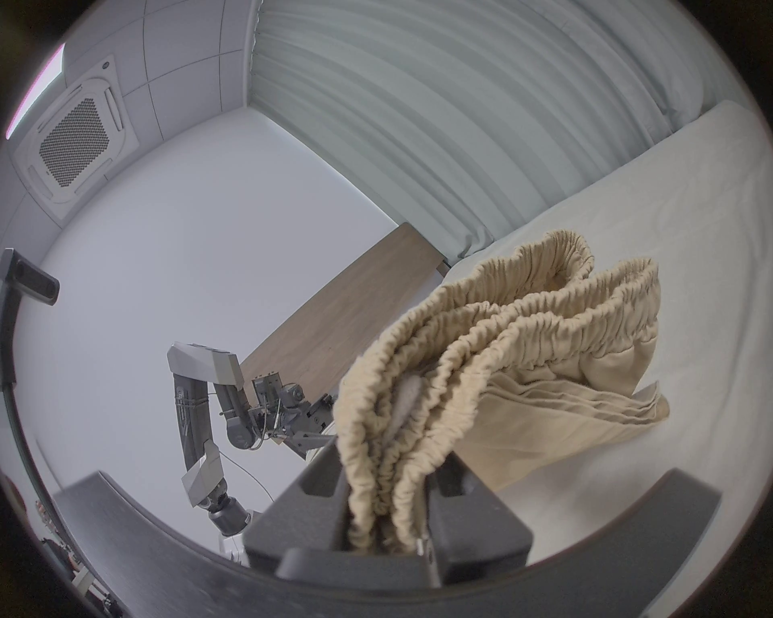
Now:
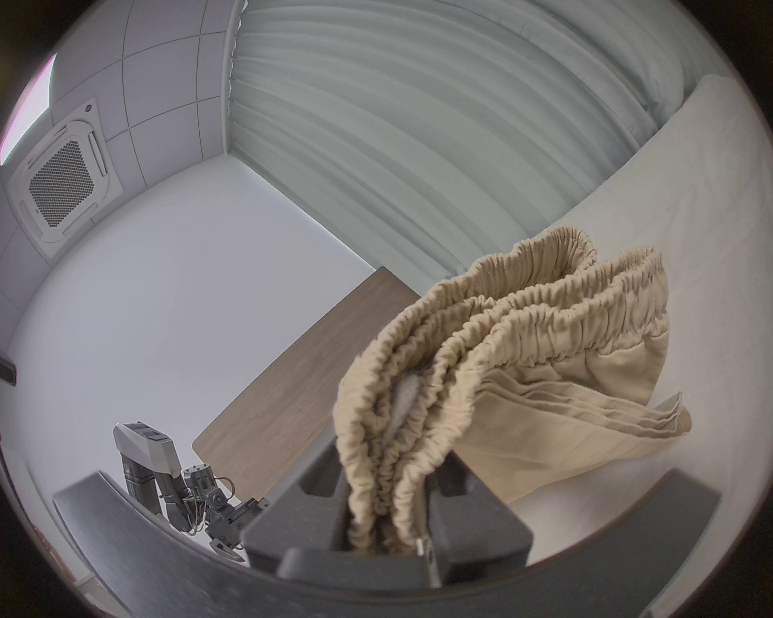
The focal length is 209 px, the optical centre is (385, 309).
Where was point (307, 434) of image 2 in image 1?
[336, 371]
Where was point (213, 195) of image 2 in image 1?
[235, 146]
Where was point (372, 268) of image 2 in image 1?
[395, 223]
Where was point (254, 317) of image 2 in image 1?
[283, 262]
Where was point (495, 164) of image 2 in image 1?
[525, 137]
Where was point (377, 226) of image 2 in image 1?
[405, 183]
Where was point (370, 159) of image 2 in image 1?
[404, 118]
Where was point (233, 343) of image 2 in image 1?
[264, 286]
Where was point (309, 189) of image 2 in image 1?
[337, 142]
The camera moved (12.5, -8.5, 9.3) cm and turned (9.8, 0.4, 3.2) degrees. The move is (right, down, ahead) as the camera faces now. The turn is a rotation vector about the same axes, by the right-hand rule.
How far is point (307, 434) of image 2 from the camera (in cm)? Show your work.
Same point in image 1: (336, 371)
Lens distortion: too large to triangulate
Estimated depth ≈ 82.4 cm
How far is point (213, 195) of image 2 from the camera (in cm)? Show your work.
Same point in image 1: (235, 146)
Lens distortion: too large to triangulate
Estimated depth ≈ 125.1 cm
